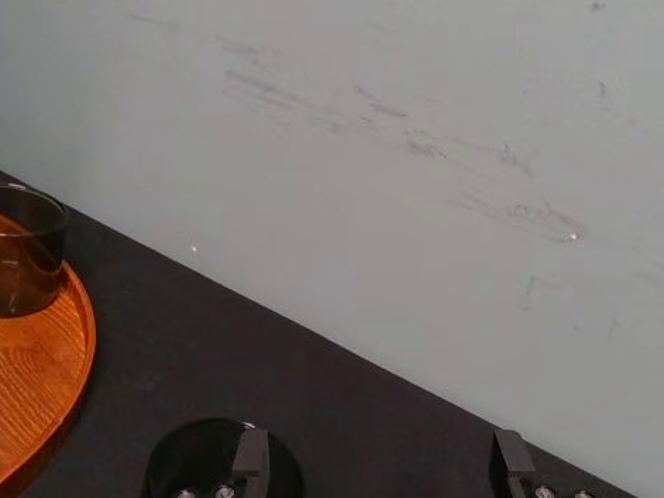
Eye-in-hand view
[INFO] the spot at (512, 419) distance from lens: 16 inches.
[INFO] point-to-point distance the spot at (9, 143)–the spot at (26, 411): 13 inches.
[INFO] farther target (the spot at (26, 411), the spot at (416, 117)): The spot at (416, 117).
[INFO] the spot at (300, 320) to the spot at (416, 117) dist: 7 inches.
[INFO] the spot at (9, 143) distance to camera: 20 inches.
